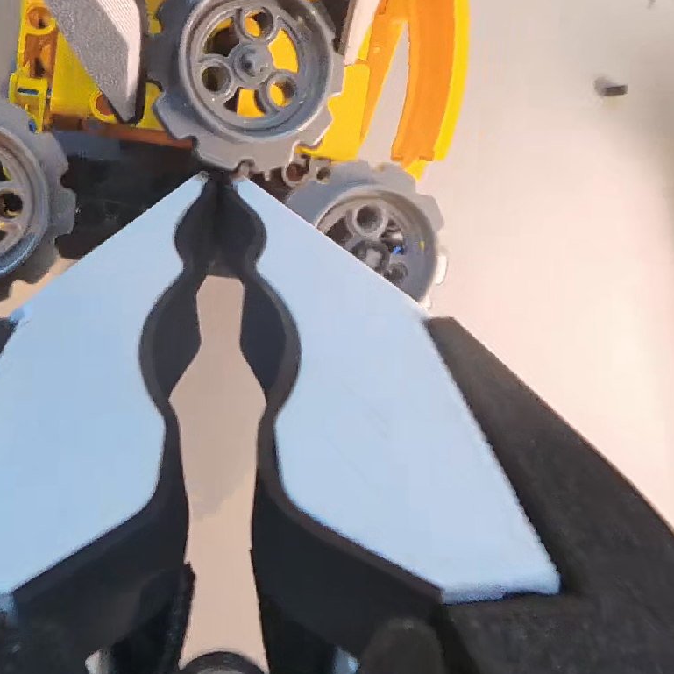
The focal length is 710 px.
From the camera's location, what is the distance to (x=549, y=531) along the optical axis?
0.248ft

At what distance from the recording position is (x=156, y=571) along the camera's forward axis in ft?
0.242

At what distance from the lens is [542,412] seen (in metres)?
0.088

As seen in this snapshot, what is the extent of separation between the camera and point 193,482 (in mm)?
278

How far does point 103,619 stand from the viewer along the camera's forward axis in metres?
0.072
